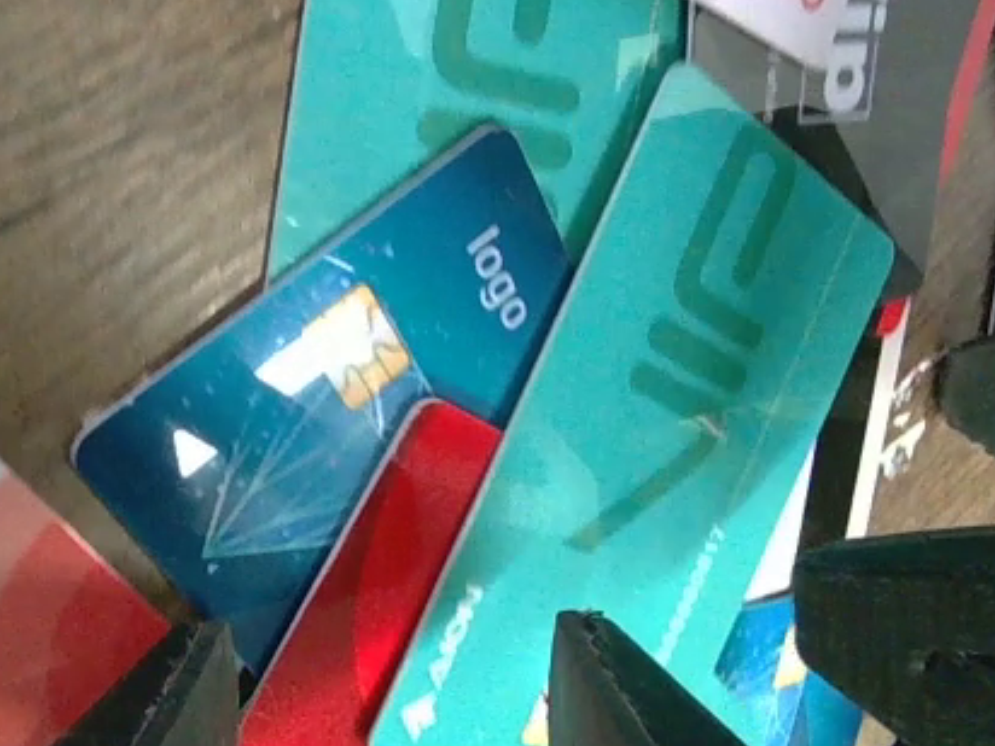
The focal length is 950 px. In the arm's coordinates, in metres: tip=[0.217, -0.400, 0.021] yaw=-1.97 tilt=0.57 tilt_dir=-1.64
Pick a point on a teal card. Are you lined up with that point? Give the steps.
Teal card: at (457, 10)
Spot straight below the gripper: (356, 639)
Offset right in the image ≈ 0.012 m
Offset up in the image ≈ 0.064 m
Image right, in the arm's axes = (cos(yaw), sin(yaw)) = (cos(-1.97), sin(-1.97)) = (-0.389, -0.921)
Image up, in the arm's axes = (-sin(yaw), cos(yaw)) = (0.921, -0.389)
Move = offset right · image right + offset up · image up = 0.012 · (-0.389, -0.921) + 0.064 · (0.921, -0.389) = (0.054, -0.036) m
New position = tip + move = (0.217, -0.400) + (0.054, -0.036) = (0.271, -0.436) m
Length of the move = √(0.054² + (-0.036)²) = 0.065 m
Lined up (within 0.02 m)? 0.065 ≥ 0.02, so no
